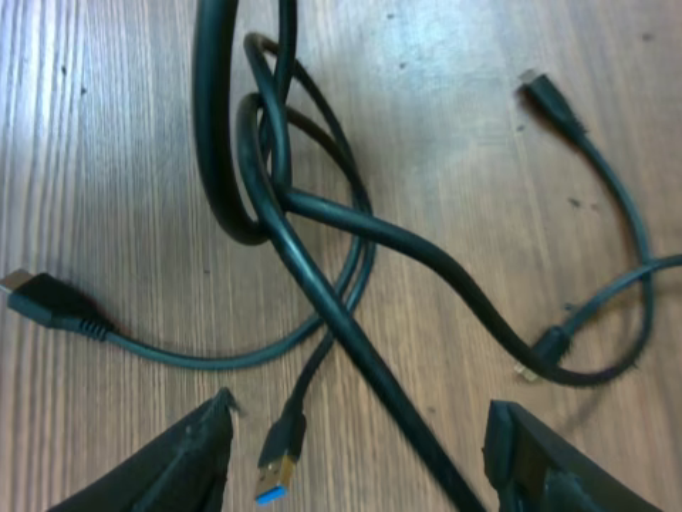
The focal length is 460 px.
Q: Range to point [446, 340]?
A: 0.217 metres.
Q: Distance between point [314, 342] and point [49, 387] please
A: 0.125 metres.
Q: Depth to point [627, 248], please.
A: 0.222 metres.
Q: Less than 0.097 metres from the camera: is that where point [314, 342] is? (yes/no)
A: No.
